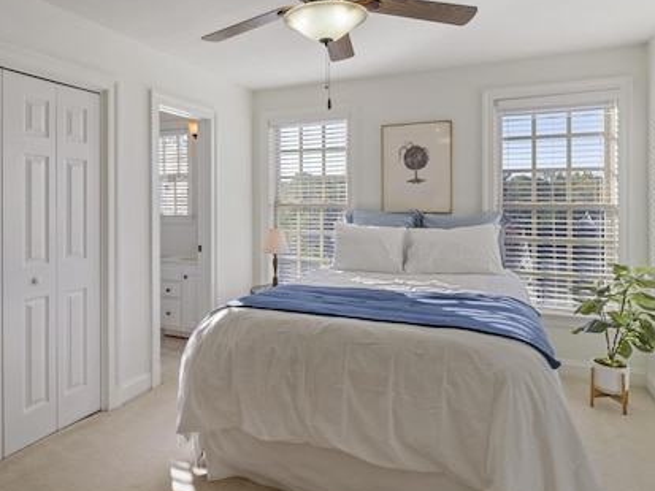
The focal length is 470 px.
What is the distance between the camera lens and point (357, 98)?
14.7ft

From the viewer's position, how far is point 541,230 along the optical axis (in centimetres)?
403

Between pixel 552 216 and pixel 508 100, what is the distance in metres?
1.03

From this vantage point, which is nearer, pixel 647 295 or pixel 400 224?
pixel 647 295

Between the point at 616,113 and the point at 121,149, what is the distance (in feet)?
12.3

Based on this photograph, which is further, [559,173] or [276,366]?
[559,173]

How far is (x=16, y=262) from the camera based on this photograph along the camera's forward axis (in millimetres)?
2606

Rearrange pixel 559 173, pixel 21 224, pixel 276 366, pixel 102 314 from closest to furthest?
pixel 276 366, pixel 21 224, pixel 102 314, pixel 559 173

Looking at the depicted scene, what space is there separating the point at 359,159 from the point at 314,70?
0.93 m

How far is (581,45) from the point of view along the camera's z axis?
3.60 metres

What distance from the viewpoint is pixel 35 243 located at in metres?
2.71

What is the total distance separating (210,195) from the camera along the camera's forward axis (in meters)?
4.30

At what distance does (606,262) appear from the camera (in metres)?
3.89

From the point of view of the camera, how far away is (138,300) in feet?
11.4

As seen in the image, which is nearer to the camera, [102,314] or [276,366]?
[276,366]

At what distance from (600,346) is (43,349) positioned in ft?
13.0

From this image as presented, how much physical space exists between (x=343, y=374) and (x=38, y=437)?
1.99 meters

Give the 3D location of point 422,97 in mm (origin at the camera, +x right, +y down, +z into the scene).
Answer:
(854, -1350, 4264)

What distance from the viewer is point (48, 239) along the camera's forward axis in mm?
2786

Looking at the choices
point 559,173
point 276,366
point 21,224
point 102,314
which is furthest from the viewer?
point 559,173

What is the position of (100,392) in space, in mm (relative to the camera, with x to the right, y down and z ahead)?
(-1551, 993, 3220)

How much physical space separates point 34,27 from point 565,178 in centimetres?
393

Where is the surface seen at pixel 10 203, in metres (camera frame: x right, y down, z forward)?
(-1.77, -0.24, 2.54)
